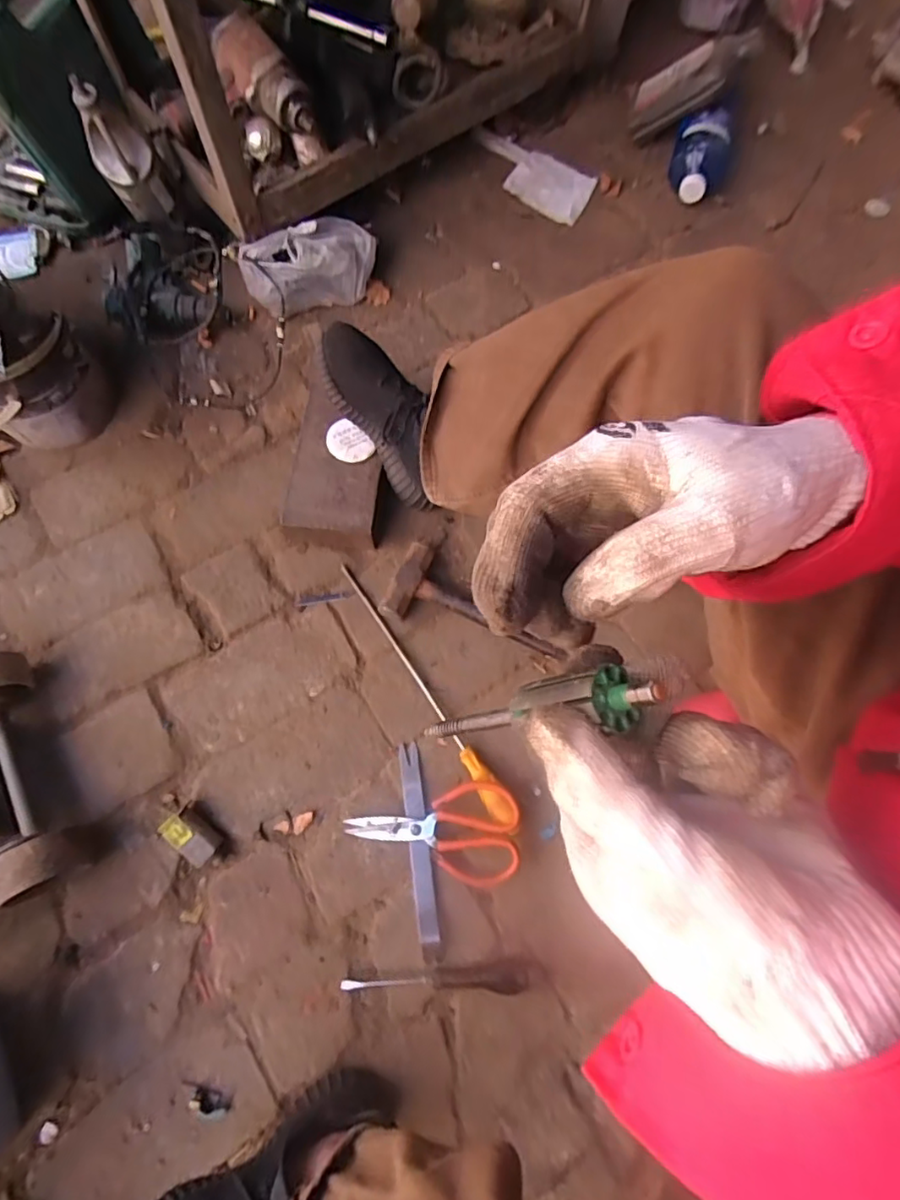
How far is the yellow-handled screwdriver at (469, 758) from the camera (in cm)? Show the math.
Opposite edges: (350, 567), (510, 835)
Physical span across the view ≈ 38.6 cm
Span in pixels = √((510 - 350)² + (835 - 567)²) = 312 px
Focal length ≈ 580 px
Depth = focal length · physical span / span in pixels = 580 · 38.6 / 312 = 71.8 cm
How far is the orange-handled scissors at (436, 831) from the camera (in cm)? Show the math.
Opposite edges: (344, 821), (498, 886)
Physical span across the view ≈ 19.3 cm
Span in pixels = √((498 - 344)² + (886 - 821)²) = 167 px
Depth = focal length · physical span / span in pixels = 580 · 19.3 / 167 = 67.0 cm
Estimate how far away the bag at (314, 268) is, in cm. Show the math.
Opposite edges: (241, 274), (377, 249)
Physical span across the view ≈ 21.1 cm
Span in pixels = √((377 - 241)² + (274 - 249)²) = 138 px
Depth = focal length · physical span / span in pixels = 580 · 21.1 / 138 = 88.7 cm
